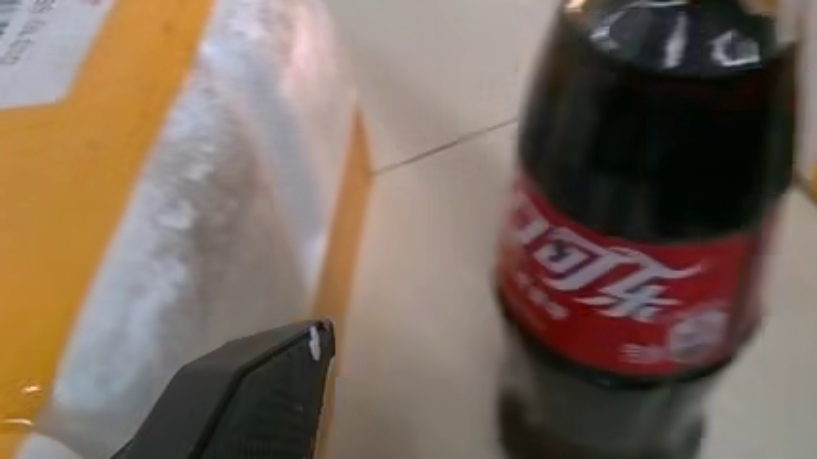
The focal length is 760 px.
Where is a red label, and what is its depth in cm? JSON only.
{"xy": [621, 305], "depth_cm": 13.6}
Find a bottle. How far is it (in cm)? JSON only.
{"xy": [656, 138], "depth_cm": 11.7}
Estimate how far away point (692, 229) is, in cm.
12.4
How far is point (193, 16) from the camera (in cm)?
18.1
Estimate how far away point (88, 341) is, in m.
0.123
